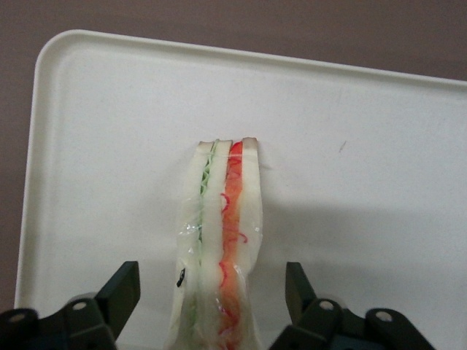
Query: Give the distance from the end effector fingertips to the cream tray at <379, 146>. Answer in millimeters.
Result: 156 millimeters
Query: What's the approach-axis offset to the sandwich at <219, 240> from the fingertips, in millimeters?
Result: 13 millimeters
